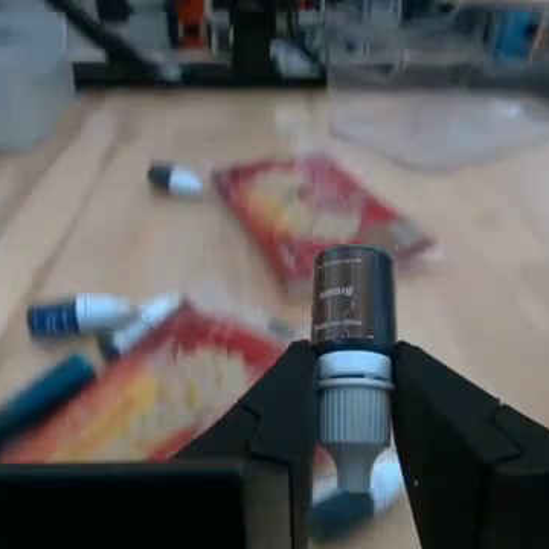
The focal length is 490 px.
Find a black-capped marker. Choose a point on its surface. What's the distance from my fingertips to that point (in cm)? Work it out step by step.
Where the fingertips would meet: pixel (350, 362), depth ≈ 10.9 cm
Black-capped marker: pixel (349, 327), depth ≈ 10.4 cm
Forward = object depth − fingertip depth = 10.4 − 10.9 = -0.5 cm
Right of the fingertips ≈ 0.0 cm
Down from the fingertips ≈ -0.8 cm
Straight-line distance = √(forward² + right² + down²) = √((-0.5)² + 0.0² + (-0.8)²) = 0.9 cm
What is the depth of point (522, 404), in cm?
23.3
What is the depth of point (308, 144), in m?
0.481
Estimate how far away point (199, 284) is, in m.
0.300
